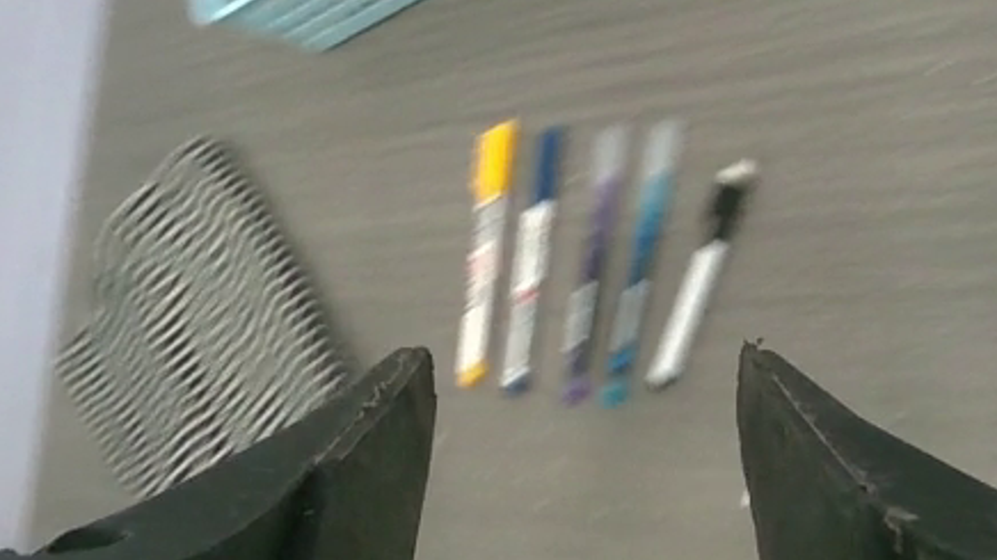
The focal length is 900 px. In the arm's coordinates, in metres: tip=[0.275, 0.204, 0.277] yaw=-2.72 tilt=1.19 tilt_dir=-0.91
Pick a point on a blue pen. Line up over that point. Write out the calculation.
Blue pen: at (661, 152)
Spot straight below the gripper: (918, 434)
Gap right in the picture ≈ -0.108 m
Gap up in the picture ≈ 0.140 m
Picture right, in the arm's axes = (cos(yaw), sin(yaw)) = (cos(-2.72), sin(-2.72)) = (-0.912, -0.409)
Picture up, in the arm's axes = (-sin(yaw), cos(yaw)) = (0.409, -0.912)
Move = gap right × picture right + gap up × picture up = -0.108 × (-0.912, -0.409) + 0.140 × (0.409, -0.912) = (0.156, -0.084) m
Target = tip + move = (0.275, 0.204) + (0.156, -0.084) = (0.431, 0.120) m
Distance to move = √(0.156² + (-0.084)²) = 0.177 m
Lined up to begin with (within 0.02 m)? 0.177 ≥ 0.02, so no
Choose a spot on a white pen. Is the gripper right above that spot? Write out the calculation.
White pen: at (732, 181)
Spot straight below the gripper: (918, 434)
Gap right in the picture ≈ -0.070 m
Gap up in the picture ≈ 0.117 m
Picture right, in the arm's axes = (cos(yaw), sin(yaw)) = (cos(-2.72), sin(-2.72)) = (-0.912, -0.409)
Picture up, in the arm's axes = (-sin(yaw), cos(yaw)) = (0.409, -0.912)
Move = gap right × picture right + gap up × picture up = -0.070 × (-0.912, -0.409) + 0.117 × (0.409, -0.912) = (0.112, -0.078) m
Target = tip + move = (0.275, 0.204) + (0.112, -0.078) = (0.387, 0.126) m
Distance to move = √(0.112² + (-0.078)²) = 0.136 m
Lined up (within 0.02 m)? 0.136 ≥ 0.02, so no
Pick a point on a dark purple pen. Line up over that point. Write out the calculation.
Dark purple pen: at (611, 142)
Spot straight below the gripper: (918, 434)
Gap right in the picture ≈ -0.137 m
Gap up in the picture ≈ 0.150 m
Picture right, in the arm's axes = (cos(yaw), sin(yaw)) = (cos(-2.72), sin(-2.72)) = (-0.912, -0.409)
Picture up, in the arm's axes = (-sin(yaw), cos(yaw)) = (0.409, -0.912)
Move = gap right × picture right + gap up × picture up = -0.137 × (-0.912, -0.409) + 0.150 × (0.409, -0.912) = (0.186, -0.081) m
Target = tip + move = (0.275, 0.204) + (0.186, -0.081) = (0.461, 0.123) m
Distance to move = √(0.186² + (-0.081)²) = 0.203 m
Lined up to begin with (within 0.02 m)? 0.203 ≥ 0.02, so no
